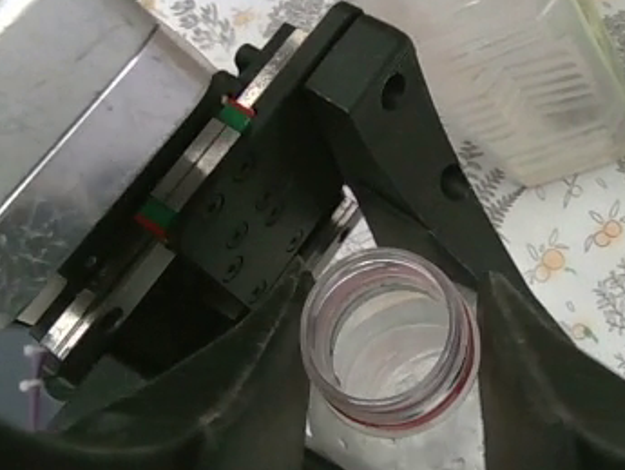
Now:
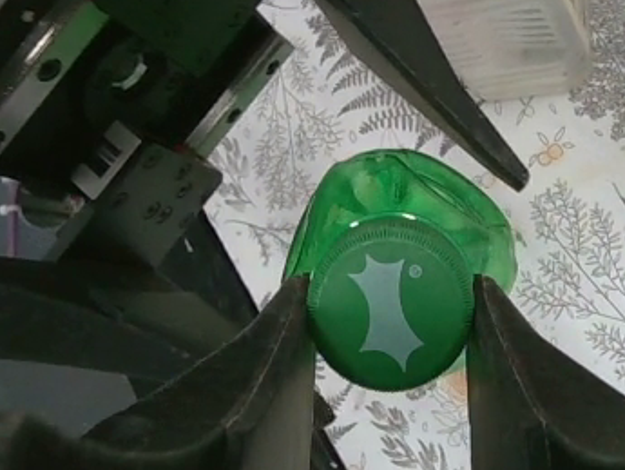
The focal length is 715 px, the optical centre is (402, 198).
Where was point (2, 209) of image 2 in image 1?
[23, 385]
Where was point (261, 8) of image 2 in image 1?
hidden
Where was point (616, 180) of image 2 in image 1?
out of view
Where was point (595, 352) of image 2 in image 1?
out of view
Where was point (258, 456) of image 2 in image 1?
on the gripper
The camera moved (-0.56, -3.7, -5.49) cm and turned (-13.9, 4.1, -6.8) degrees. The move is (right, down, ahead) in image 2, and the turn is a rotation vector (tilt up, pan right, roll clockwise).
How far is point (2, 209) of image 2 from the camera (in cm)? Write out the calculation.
In image 1: (23, 385)
Lens distortion: small
Corrected for the turn = (23, 385) rotated by (13.9, -4.1, 6.8) degrees = (-44, 162)
Shift in y = 162 - 209 = -47 px
Pixels from centre = 162 - 198 = -36 px
Depth = (focal length * move down - pixels from centre * move ahead) / shift = (715 * (-3.7) - (-36) * (-5.49)) / (-47) = (-2645.5 - 197.64) / (-47) = -2843.14 / (-47) = 60.5 cm
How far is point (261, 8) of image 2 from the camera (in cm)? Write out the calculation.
In image 1: hidden, so can't triangulate
Depth by eye ≈ 55.3 cm
